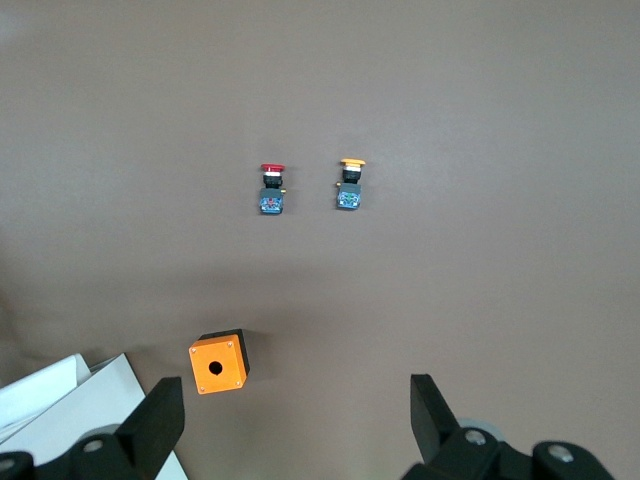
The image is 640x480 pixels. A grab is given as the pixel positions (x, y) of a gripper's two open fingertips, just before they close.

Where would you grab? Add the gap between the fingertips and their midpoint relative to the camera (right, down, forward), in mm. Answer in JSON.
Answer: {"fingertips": [[257, 187], [291, 190]], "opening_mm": 56, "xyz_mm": [-77, -85, 630]}

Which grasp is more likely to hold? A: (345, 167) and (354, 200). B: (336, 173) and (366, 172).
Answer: B

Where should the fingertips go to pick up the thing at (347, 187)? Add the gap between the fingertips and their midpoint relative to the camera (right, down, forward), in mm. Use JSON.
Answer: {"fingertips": [[334, 182], [366, 186]], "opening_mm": 52, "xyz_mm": [45, -93, 628]}

